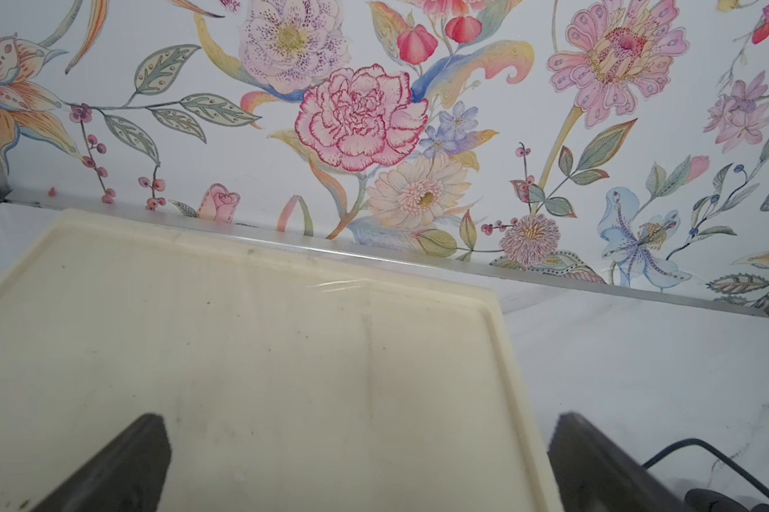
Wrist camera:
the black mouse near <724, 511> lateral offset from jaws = 12.1 inches to the right.
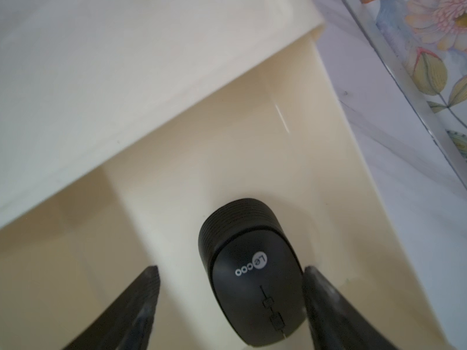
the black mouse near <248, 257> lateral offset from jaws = 0.4 inches to the right.
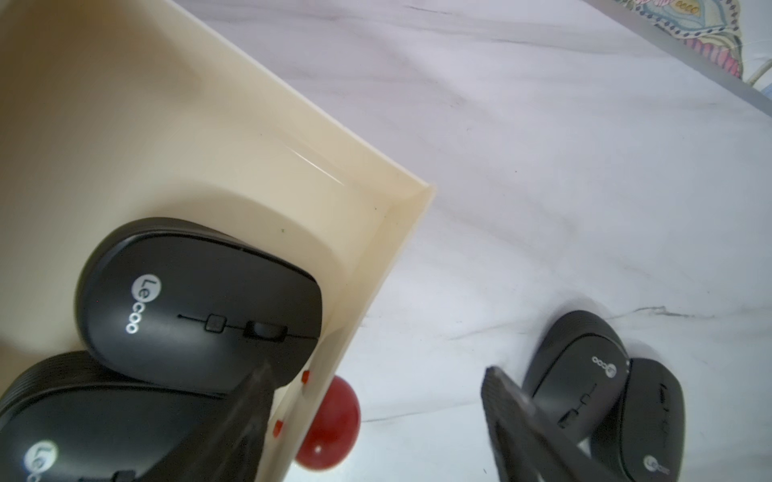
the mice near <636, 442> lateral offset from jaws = 7.5 inches to the right.
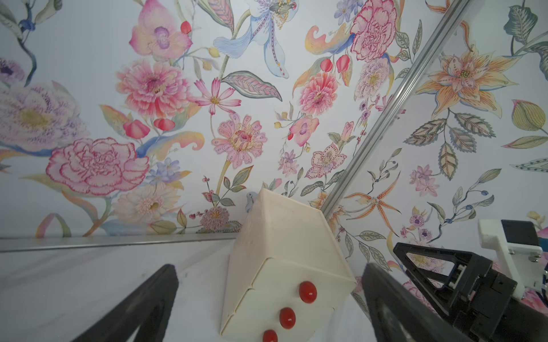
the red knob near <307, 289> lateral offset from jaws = 2.3 inches to the right.
